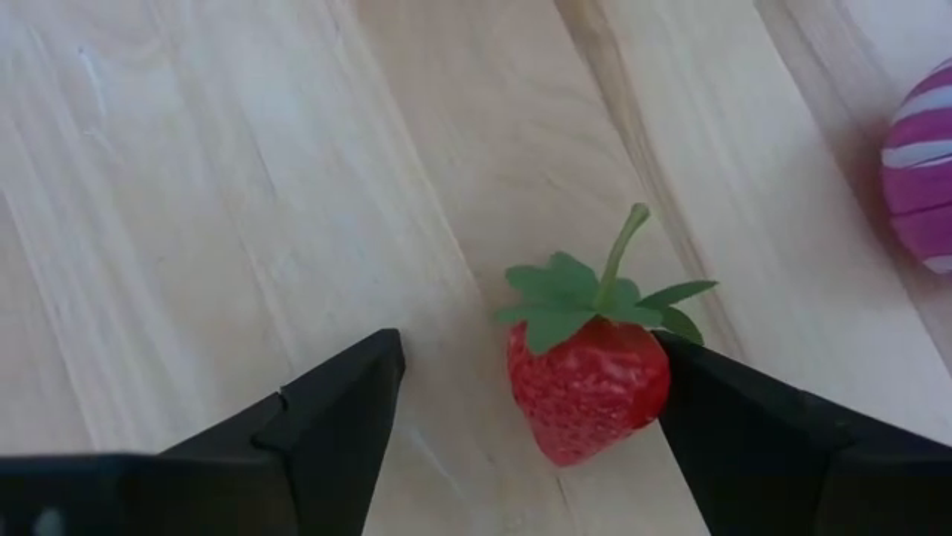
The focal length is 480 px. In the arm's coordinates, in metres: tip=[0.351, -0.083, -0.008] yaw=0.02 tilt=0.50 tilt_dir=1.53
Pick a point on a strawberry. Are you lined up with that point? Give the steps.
Strawberry: pixel (589, 371)
Where the gripper would land: (524, 356)
Offset right in the picture ≈ 0.009 m
Offset up in the picture ≈ -0.002 m
Picture right, in the arm's axes = (cos(yaw), sin(yaw)) = (cos(0.02), sin(0.02)) = (1.000, 0.020)
Picture up, in the arm's axes = (-sin(yaw), cos(yaw)) = (-0.020, 1.000)
Move = offset right × picture right + offset up × picture up = 0.009 × (1.000, 0.020) + (-0.002) × (-0.020, 1.000) = (0.009, -0.002) m
New position = tip + move = (0.351, -0.083) + (0.009, -0.002) = (0.360, -0.085) m
Length of the move = √(0.009² + (-0.002)²) = 0.009 m
Lined up (within 0.02 m)? 0.009 < 0.02, so yes
